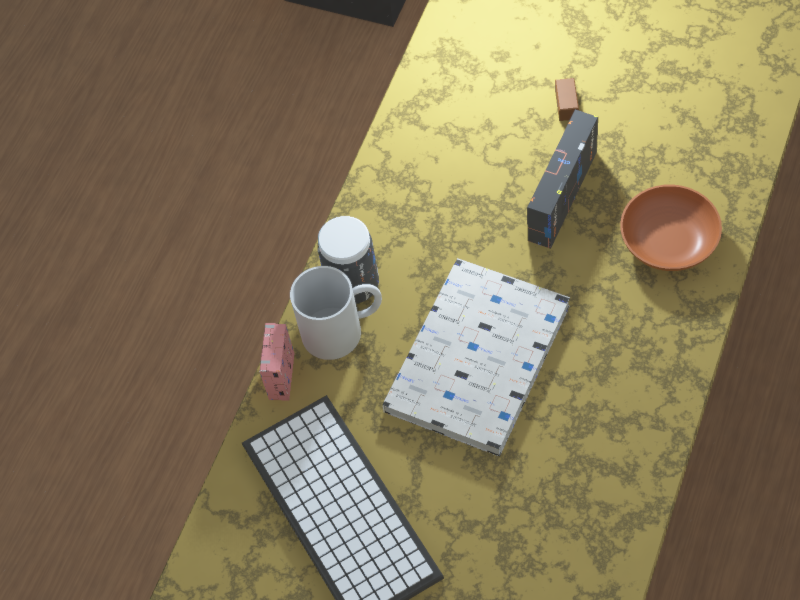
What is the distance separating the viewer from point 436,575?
1986 mm

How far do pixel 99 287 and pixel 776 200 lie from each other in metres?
1.353

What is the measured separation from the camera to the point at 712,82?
235.1cm

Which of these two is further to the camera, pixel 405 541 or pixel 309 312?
pixel 309 312

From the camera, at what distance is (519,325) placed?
7.037 feet

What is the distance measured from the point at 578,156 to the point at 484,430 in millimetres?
413

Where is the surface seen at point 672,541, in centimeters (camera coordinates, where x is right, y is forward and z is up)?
(48.0, 280.4, -42.6)

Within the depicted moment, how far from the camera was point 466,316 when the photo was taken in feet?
7.083

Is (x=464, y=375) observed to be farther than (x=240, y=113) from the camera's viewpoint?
No

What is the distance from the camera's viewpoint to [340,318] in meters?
2.087

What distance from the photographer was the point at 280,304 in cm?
311.6

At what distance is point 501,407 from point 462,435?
65 millimetres

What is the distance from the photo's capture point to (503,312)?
2157 millimetres

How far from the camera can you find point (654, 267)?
2163 millimetres

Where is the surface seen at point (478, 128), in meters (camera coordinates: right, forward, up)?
(0.116, 2.344, 0.253)

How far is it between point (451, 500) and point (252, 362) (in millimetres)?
1074

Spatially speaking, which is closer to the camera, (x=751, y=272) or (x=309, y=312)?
(x=309, y=312)
